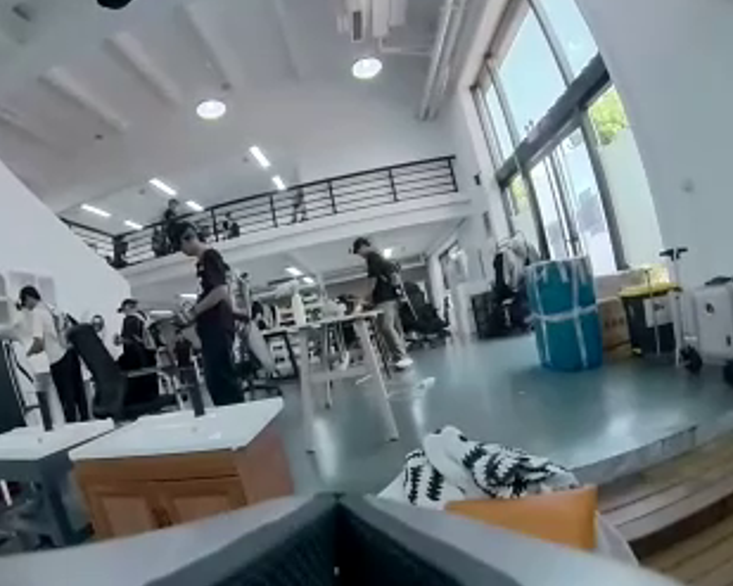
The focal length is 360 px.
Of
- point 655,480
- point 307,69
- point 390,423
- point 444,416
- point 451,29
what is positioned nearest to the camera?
point 655,480

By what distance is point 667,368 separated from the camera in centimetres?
208.7

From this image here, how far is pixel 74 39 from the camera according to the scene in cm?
379.6

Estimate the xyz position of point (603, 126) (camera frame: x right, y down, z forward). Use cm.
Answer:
(259.8, -183.7, 340.2)

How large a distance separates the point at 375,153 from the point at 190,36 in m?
3.982

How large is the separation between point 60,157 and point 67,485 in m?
8.360

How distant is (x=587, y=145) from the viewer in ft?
11.964

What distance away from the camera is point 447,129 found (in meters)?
7.118

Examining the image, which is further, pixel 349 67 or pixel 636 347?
pixel 349 67

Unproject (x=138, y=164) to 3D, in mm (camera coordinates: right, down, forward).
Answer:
(-4592, -2694, 6333)

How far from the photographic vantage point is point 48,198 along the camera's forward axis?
5.986 m

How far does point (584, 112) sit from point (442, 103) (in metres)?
4.017

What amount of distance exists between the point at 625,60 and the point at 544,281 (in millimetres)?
2011

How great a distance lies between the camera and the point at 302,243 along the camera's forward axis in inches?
268.41

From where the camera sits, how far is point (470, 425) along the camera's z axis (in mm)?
2006

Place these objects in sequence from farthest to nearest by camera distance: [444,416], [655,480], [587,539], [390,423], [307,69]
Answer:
[307,69]
[444,416]
[390,423]
[655,480]
[587,539]

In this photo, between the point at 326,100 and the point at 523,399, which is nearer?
the point at 523,399

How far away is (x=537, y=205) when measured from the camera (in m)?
5.282

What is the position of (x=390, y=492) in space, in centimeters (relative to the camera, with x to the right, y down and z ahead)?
(8.3, 64.2, 105.7)

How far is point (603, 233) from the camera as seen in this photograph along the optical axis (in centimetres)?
381.3

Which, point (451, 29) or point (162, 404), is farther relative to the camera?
point (451, 29)

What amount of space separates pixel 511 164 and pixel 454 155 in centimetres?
170.2

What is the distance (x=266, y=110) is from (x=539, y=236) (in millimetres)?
5536
